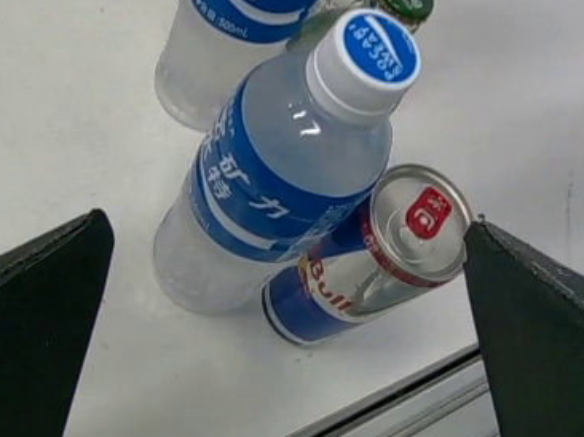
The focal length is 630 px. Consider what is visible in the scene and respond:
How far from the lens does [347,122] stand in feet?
0.643

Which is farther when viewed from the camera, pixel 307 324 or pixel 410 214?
pixel 307 324

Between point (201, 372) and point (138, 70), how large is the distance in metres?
0.184

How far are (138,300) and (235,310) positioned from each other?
0.053 metres

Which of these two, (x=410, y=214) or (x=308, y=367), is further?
(x=308, y=367)

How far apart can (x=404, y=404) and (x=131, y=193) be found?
197 millimetres

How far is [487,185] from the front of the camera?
45.6 centimetres

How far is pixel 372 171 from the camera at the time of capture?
0.219 metres

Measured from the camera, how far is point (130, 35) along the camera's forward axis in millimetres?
390

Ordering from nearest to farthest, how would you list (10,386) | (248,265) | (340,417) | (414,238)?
(10,386) < (414,238) < (248,265) < (340,417)

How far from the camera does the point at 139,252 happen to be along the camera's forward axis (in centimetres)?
34.4

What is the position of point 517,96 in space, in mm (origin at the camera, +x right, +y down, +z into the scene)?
(188, -101, 505)

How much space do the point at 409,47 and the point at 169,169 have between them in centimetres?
21.2

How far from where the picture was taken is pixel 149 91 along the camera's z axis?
38.1 cm

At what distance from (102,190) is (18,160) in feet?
0.153

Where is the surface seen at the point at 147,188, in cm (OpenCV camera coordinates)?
(-8.2, -1.7, 35.9)

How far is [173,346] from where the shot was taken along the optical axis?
1.093 feet

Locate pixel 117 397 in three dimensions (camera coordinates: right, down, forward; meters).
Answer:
(-0.085, 0.087, 0.315)

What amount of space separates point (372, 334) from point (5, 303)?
295 millimetres

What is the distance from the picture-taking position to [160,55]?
39.3cm

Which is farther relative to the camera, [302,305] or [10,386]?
[302,305]

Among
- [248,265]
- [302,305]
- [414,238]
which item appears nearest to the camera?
[414,238]

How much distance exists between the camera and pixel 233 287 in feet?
0.997
